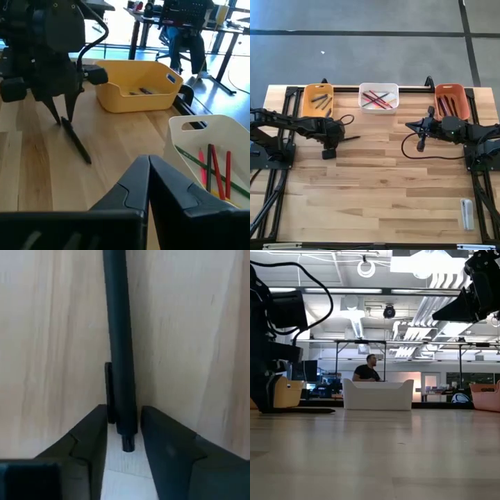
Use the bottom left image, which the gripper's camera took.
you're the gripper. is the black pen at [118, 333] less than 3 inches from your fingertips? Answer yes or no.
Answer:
yes
